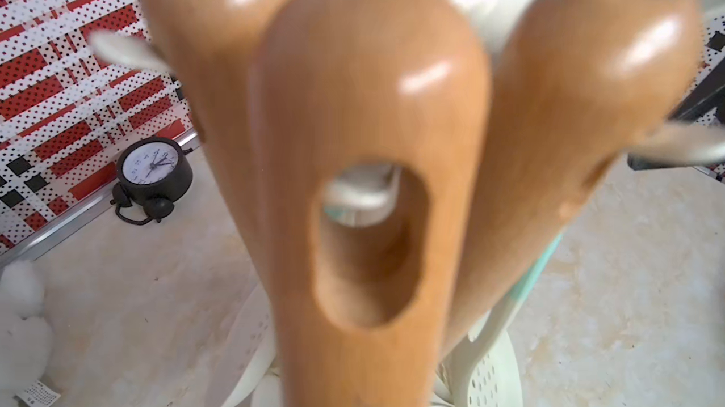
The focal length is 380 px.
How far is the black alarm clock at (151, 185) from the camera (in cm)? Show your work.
True size ≈ 11.4 cm
Edge pixels: (146, 223), (159, 137)
Size in pixels = √((159 - 146)² + (223 - 137)²) = 87 px
Depth = focal length × true size / size in pixels = 380 × 11.4 / 87 = 49.8 cm
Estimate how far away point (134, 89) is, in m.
0.535
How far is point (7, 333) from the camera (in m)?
0.356
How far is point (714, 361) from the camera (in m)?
0.433
